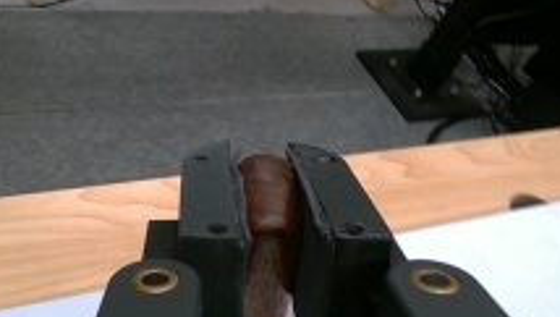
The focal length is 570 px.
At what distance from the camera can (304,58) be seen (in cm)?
171.3

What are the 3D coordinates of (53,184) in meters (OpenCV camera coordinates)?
(-0.465, 0.054, 1.119)

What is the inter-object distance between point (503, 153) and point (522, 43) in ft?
4.155

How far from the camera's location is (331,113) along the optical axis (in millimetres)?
1571

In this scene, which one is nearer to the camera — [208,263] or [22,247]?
[208,263]

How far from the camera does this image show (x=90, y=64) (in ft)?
4.613

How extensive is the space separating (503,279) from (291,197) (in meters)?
0.326

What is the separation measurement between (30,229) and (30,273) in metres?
0.030

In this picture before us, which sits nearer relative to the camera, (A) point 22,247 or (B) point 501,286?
(A) point 22,247

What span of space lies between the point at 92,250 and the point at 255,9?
159.7cm

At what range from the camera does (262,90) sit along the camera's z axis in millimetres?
1553

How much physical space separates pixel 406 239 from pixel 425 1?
199.5 cm

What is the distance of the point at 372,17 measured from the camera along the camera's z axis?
2.023 meters

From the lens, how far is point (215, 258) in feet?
0.250

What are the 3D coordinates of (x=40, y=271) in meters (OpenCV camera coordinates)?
(-0.132, 0.062, 0.299)

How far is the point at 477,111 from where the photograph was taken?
177.1 centimetres

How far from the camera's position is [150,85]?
142.2 cm

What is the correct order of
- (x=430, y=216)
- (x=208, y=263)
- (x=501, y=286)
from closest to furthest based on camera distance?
(x=208, y=263)
(x=501, y=286)
(x=430, y=216)

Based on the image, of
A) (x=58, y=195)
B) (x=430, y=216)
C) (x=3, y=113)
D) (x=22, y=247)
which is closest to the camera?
(x=22, y=247)

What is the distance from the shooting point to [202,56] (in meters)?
1.575

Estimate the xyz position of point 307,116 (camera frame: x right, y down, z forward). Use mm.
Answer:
(68, -111, 1528)

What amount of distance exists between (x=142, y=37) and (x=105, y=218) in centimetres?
129.6

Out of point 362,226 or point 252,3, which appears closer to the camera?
point 362,226
